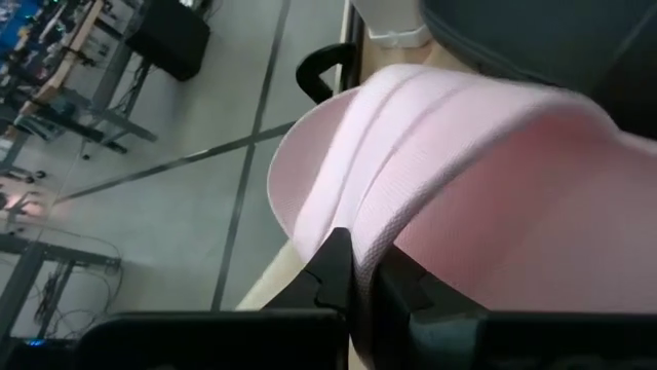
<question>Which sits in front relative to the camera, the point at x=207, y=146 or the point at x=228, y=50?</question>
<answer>That would be the point at x=207, y=146.</answer>
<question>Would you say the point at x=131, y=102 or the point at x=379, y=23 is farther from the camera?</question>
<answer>That would be the point at x=131, y=102.</answer>
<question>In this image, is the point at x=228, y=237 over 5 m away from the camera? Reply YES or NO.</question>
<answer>NO.</answer>
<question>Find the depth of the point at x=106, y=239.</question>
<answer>2.92 m from the camera.</answer>
